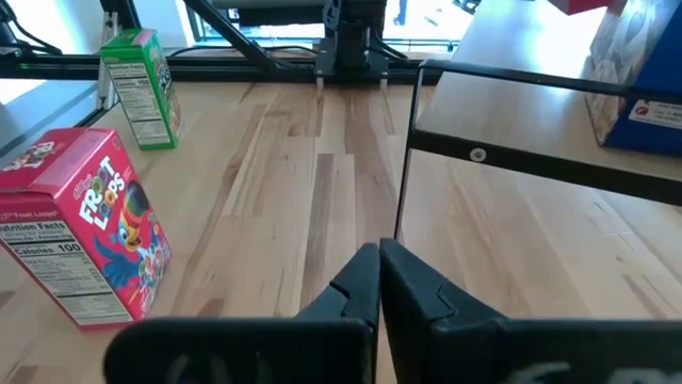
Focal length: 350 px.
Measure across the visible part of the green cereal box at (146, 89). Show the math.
Physical span ≈ 6.3 cm
Edge pixels: (120, 100), (171, 80)
Span in the image = √((171 - 120)² + (100 - 80)²) = 55 px
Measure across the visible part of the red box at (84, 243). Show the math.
Physical span ≈ 12.7 cm
Edge pixels: (37, 142), (121, 322)
Span in the image = √((121 - 37)² + (322 - 142)²) = 199 px
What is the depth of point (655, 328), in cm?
3.5
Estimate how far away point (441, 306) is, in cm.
6.4
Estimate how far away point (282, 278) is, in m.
0.281
